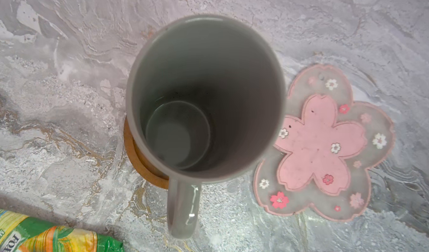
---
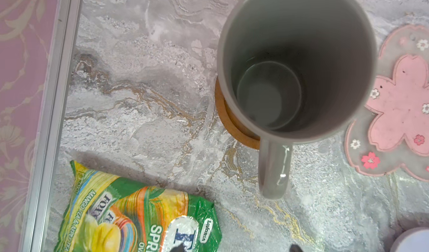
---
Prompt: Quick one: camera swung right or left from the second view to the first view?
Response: right

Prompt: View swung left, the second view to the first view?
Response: no

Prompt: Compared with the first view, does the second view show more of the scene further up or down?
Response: down

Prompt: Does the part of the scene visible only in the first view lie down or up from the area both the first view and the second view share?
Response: up

